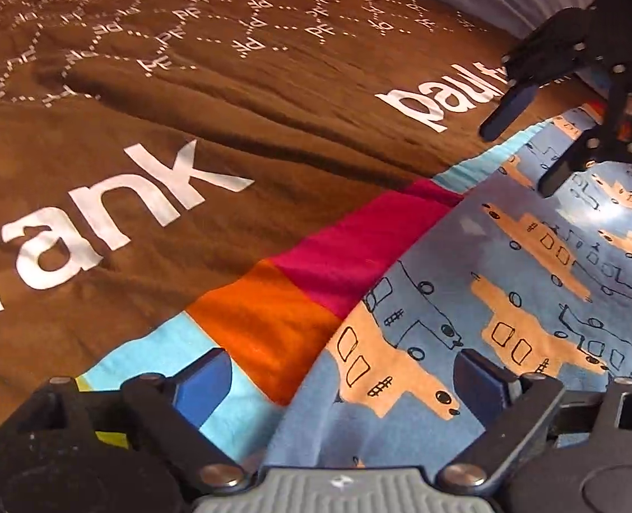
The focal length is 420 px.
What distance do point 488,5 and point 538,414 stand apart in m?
0.706

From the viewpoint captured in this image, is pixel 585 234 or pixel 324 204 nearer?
pixel 324 204

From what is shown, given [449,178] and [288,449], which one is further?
[449,178]

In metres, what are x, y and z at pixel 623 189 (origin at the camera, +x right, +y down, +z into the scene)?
(0.340, -0.074, 0.364)

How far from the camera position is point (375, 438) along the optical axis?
0.166m

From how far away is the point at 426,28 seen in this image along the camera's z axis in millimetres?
507

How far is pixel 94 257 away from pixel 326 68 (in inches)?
11.05

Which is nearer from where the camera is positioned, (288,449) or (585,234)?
(288,449)

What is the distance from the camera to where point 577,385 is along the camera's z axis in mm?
190

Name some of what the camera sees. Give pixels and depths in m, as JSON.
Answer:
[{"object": "bed", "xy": [115, 89], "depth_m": 0.283}]

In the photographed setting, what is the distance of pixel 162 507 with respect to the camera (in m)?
0.050

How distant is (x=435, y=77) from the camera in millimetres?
408

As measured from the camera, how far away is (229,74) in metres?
0.332

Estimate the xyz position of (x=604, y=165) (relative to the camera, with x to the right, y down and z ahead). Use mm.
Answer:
(326, -104, 381)

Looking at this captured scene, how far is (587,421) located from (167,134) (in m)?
0.278

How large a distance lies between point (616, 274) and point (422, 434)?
0.222 meters

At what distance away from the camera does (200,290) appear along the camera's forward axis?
0.202m

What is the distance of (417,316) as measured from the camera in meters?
0.214
